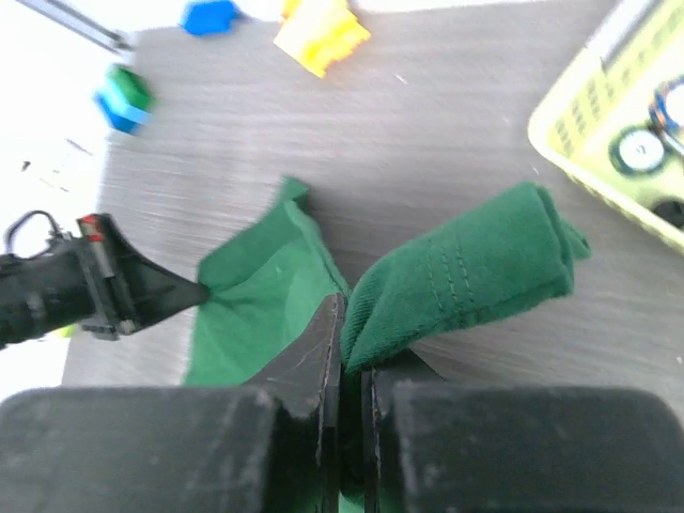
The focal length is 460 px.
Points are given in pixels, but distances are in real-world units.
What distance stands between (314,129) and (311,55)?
2.84 inches

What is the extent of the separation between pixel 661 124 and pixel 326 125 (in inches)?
11.31

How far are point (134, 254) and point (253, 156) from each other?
0.579 ft

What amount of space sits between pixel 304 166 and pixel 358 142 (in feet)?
0.210

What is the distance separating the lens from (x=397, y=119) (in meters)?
0.426

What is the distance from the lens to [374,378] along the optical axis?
0.271 feet

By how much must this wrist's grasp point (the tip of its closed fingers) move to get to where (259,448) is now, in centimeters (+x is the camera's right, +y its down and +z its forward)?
(-1.0, -0.3, -11.5)

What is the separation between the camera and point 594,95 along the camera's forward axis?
0.987 ft

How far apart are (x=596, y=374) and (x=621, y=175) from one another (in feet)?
0.476

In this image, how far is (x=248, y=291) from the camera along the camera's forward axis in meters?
0.455

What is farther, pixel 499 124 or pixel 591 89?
pixel 499 124

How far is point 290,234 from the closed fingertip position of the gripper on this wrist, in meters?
0.300

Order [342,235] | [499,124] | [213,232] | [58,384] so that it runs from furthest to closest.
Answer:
[58,384] > [213,232] > [342,235] > [499,124]

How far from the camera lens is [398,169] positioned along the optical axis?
419 mm

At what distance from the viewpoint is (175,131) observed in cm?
58.0

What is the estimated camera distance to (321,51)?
45.8cm

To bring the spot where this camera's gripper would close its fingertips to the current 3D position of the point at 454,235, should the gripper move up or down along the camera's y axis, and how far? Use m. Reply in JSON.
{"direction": "up", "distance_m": 0.022}

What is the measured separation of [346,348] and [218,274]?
37.7cm

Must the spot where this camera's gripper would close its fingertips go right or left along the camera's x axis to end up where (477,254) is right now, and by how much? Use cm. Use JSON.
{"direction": "right", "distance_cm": 2.3}

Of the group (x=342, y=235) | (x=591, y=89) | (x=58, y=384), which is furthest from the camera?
(x=58, y=384)

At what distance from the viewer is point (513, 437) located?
0.106 ft

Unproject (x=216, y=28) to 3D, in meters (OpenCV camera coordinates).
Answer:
(-0.147, -0.269, 0.549)

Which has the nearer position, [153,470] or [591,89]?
[153,470]

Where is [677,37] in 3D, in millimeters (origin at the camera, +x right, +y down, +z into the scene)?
(238, -155, 314)

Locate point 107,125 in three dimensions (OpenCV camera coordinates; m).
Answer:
(-0.320, -0.179, 0.643)

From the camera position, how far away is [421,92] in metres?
0.417

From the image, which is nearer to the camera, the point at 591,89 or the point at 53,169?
the point at 591,89
